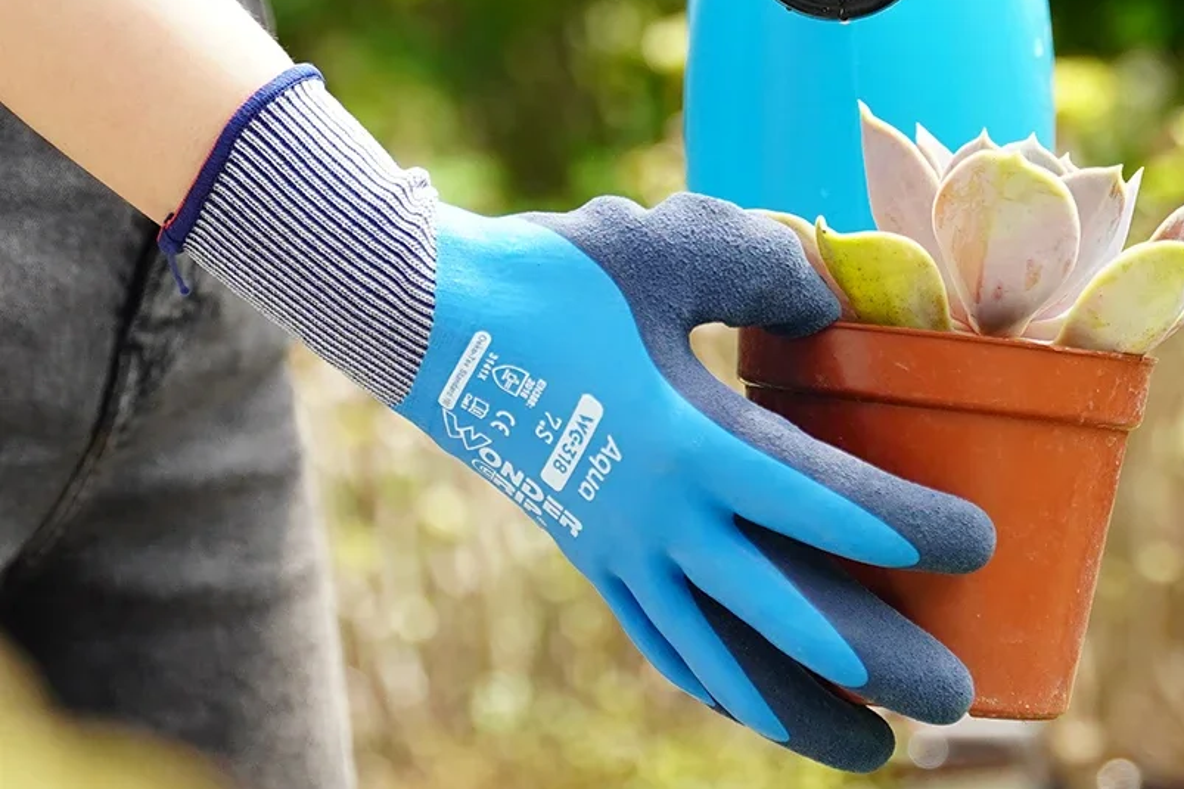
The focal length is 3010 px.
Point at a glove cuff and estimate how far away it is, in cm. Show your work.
Position in the image: (319, 230)
Endpoints: (236, 112), (416, 369)
Size in pixels = sqrt((416 - 236)**2 + (369 - 112)**2) = 314 px
Actual size ~ 7.5 cm
Distance = focal length * actual size / size in pixels = 3010 * 7.5 / 314 = 71.9 cm
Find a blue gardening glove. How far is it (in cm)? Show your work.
Position in the image: (603, 409)
Endpoints: (238, 120), (969, 698)
Size in pixels = sqrt((969 - 238)**2 + (698 - 120)**2) = 932 px
Actual size ~ 22.5 cm
Distance = focal length * actual size / size in pixels = 3010 * 22.5 / 932 = 72.7 cm
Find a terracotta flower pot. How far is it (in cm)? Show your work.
Position in the image: (982, 457)
Endpoints: (847, 322), (1082, 640)
Size in pixels = sqrt((1082 - 847)**2 + (640 - 322)**2) = 395 px
Actual size ~ 10.0 cm
Distance = focal length * actual size / size in pixels = 3010 * 10.0 / 395 = 76.2 cm
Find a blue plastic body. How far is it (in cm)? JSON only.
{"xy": [907, 43], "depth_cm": 86.7}
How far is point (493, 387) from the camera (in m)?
0.727
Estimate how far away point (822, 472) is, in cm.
72.6
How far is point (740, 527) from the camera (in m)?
0.730
